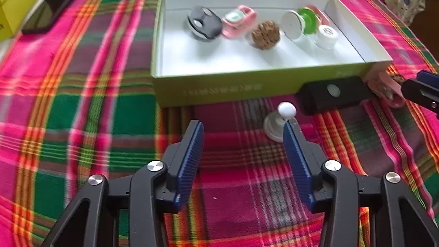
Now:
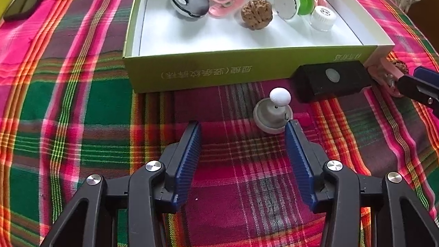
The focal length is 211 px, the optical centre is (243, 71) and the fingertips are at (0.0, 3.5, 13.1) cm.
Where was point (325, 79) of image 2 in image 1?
[327, 94]
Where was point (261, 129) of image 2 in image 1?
[270, 138]
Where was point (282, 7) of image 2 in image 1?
[289, 28]
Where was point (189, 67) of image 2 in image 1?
[208, 85]
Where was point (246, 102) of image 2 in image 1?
[257, 115]
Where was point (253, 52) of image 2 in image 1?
[263, 72]
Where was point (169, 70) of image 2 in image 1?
[191, 88]
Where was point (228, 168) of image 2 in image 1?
[241, 171]
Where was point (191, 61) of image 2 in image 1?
[210, 80]
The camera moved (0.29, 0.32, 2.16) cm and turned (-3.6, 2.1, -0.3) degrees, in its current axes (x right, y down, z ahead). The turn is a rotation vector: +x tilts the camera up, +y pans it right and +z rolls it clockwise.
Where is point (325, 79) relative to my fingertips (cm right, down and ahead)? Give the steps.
In image 1: (327, 94)
Lens distortion: small
With the camera's turn undone = (327, 94) rotated by (3.6, -2.1, 0.3) degrees = (318, 81)
Parallax in x = 318 - 325 = -7 px, too small to triangulate
Depth: about 14.6 cm
Right of the camera: about 6.1 cm
Down from the camera: about 0.6 cm
Offset = (right, down, depth) - fingertips = (6.1, 0.6, 14.6) - (0.0, 3.5, 13.1) = (6.1, -2.9, 1.5) cm
Would closing now pinch that exact spot? no
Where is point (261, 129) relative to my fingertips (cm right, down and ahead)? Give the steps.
In image 1: (270, 138)
Lens distortion: small
With the camera's turn undone = (270, 138) rotated by (3.6, -2.1, 0.3) degrees = (261, 124)
Parallax in y = 124 - 129 = -5 px, too small to triangulate
Depth: about 12.7 cm
Right of the camera = (x - centre x) * depth / focal length = (261 - 243) * 12.7 / 211 = 1.1 cm
Down from the camera = (y - centre y) * depth / focal length = (129 - 71) * 12.7 / 211 = 3.5 cm
Offset = (right, down, depth) - fingertips = (1.1, 3.5, 12.7) - (0.0, 3.5, 13.1) = (1.1, 0.0, -0.4) cm
Would closing now pinch that exact spot? yes
